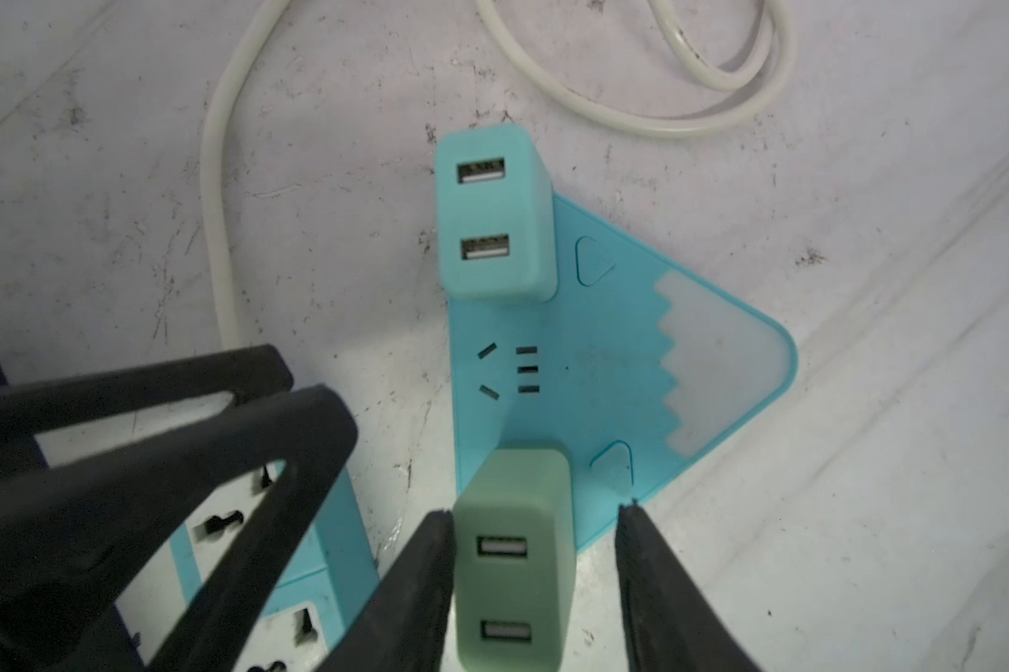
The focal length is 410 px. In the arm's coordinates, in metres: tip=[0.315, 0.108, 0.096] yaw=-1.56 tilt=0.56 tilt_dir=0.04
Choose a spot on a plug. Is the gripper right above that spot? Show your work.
Plug: at (497, 221)
Where the gripper would land: (527, 522)
Offset right in the image ≈ -0.007 m
Offset up in the image ≈ 0.067 m
Image right, in the arm's axes = (cos(yaw), sin(yaw)) = (cos(-1.56), sin(-1.56)) = (0.011, -1.000)
Image up, in the arm's axes = (-sin(yaw), cos(yaw)) = (1.000, 0.011)
Move = offset right × image right + offset up × image up = -0.007 × (0.011, -1.000) + 0.067 × (1.000, 0.011) = (0.067, 0.008) m
New position = tip + move = (0.315, 0.108) + (0.067, 0.008) = (0.382, 0.116) m
Distance to move = √(0.067² + 0.008²) = 0.067 m
Lined up (within 0.02 m)? 0.067 ≥ 0.02, so no
